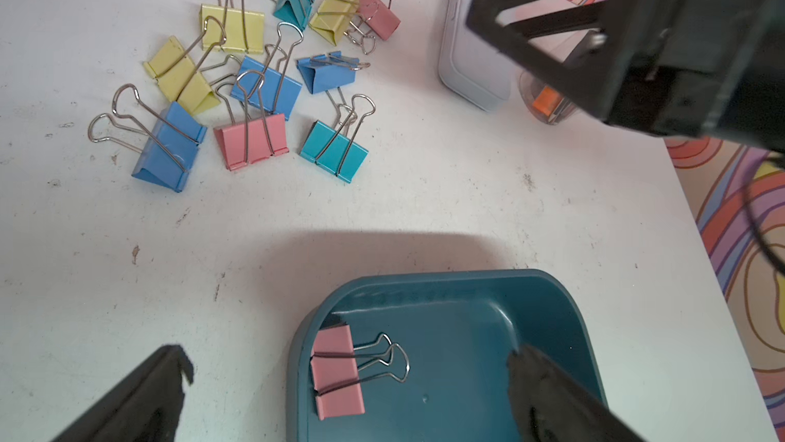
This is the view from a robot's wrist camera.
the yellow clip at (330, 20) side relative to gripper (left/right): Left.
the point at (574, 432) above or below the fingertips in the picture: Below.
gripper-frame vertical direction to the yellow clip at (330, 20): Up.
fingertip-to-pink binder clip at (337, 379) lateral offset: 4 millimeters to the left.
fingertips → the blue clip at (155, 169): 187 millimeters.
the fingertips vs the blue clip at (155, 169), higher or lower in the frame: Lower.
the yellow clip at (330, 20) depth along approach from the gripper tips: 301 millimeters.
